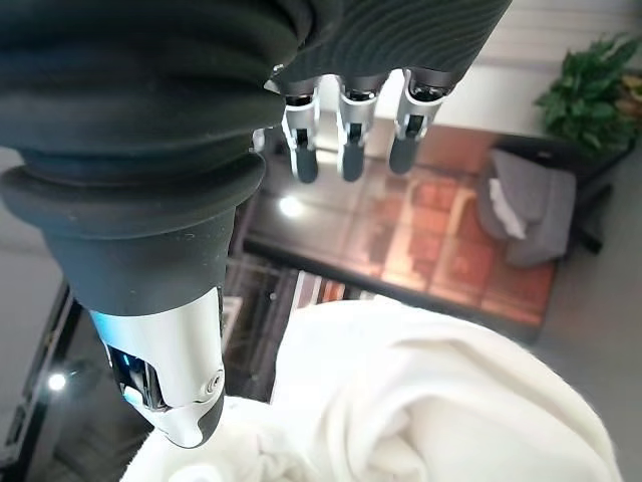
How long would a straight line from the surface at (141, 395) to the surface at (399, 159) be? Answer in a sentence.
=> The distance from the surface at (141, 395) to the surface at (399, 159) is 17.3 cm.
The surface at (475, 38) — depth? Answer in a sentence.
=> The camera sees the surface at (475, 38) at a depth of 7.8 cm.
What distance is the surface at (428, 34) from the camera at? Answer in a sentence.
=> From the viewpoint of this photo, the surface at (428, 34) is 7.3 cm away.
